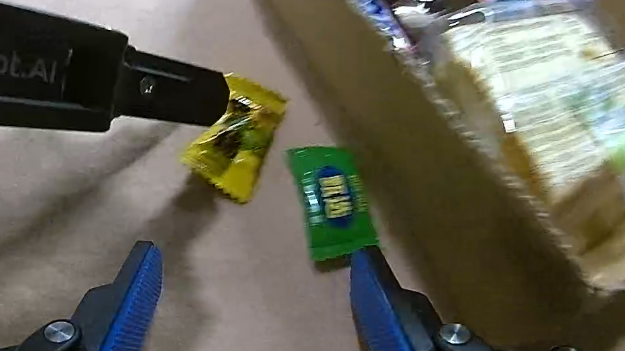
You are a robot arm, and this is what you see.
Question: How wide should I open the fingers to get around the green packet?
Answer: 2.3cm

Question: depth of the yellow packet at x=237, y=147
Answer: 15.2cm

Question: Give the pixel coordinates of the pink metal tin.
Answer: not in view

